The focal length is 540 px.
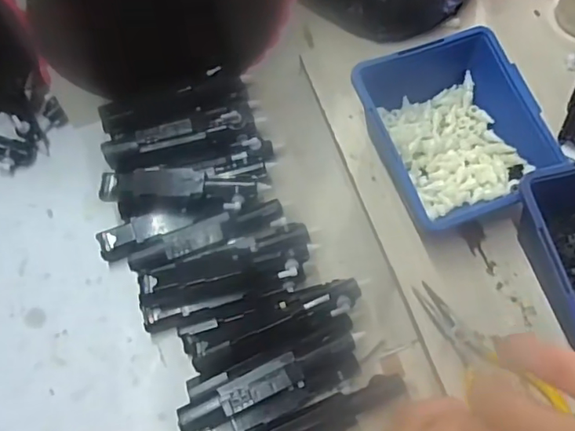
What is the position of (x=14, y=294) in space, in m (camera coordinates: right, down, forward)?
(-0.209, 0.061, 0.409)

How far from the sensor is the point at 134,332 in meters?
0.394

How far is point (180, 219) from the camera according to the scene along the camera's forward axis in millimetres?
411

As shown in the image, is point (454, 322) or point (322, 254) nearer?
point (454, 322)

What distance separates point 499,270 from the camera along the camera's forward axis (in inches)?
15.81

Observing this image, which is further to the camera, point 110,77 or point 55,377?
point 110,77

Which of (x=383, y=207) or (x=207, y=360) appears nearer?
(x=207, y=360)

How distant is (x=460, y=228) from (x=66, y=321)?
308 millimetres

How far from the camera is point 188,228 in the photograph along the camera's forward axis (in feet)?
1.339

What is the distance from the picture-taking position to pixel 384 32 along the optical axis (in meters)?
0.486

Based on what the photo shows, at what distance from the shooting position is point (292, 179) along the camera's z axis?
45.1 cm

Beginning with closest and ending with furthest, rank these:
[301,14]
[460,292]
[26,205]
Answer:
[460,292]
[26,205]
[301,14]

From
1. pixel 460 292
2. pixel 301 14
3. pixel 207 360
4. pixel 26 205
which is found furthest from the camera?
pixel 301 14

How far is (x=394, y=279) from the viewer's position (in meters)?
0.404

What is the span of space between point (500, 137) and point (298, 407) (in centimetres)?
26.0

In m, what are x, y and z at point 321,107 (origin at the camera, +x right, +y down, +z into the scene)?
(0.030, -0.095, 0.471)

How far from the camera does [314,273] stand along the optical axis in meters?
0.415

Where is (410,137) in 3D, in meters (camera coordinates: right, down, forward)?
(0.097, -0.061, 0.424)

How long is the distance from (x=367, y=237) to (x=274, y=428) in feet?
0.523

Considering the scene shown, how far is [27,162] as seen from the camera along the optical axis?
0.457 metres

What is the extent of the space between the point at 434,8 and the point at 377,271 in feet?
0.804

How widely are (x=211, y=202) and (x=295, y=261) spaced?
8.2cm

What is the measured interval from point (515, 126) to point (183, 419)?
0.319 metres
